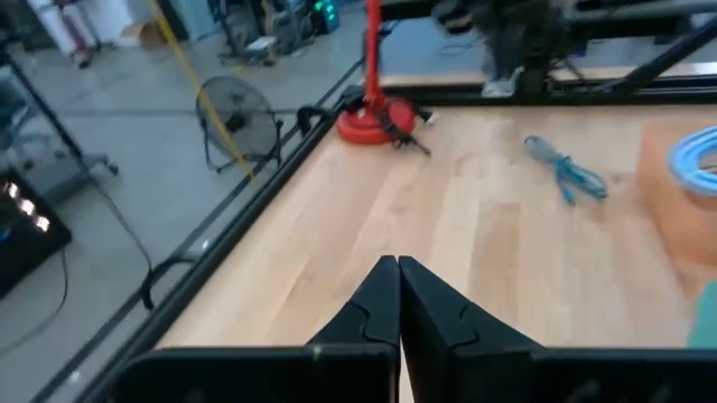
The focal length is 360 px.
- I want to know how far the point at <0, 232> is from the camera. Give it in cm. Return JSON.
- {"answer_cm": 185.2}
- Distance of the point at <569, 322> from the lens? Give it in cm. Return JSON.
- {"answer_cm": 33.0}
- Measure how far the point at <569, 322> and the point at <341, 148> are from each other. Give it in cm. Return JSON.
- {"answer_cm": 45.3}
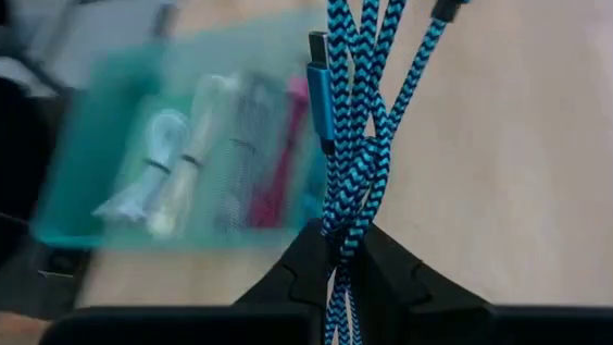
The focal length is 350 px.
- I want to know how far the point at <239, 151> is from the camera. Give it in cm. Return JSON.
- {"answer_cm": 33.8}
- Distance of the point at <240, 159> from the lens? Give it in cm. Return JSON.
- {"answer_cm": 33.4}
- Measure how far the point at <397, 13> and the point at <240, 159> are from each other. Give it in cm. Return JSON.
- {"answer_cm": 26.3}
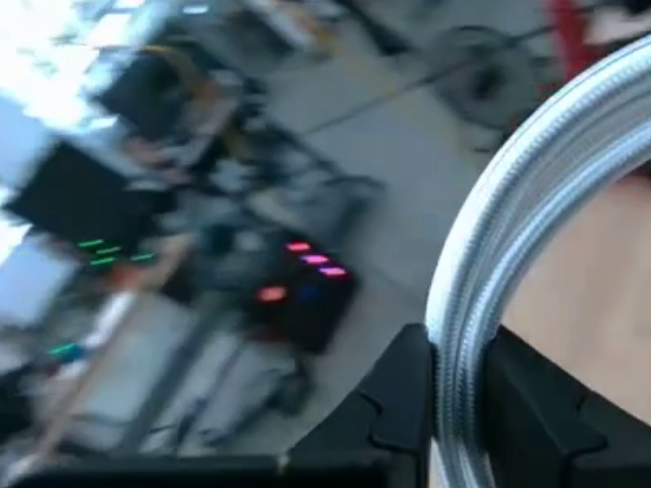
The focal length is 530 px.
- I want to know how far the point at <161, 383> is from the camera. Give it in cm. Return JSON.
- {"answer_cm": 272.2}
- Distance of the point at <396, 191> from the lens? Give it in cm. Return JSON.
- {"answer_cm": 319.3}
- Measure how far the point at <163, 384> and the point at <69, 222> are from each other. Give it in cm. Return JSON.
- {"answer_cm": 100.1}
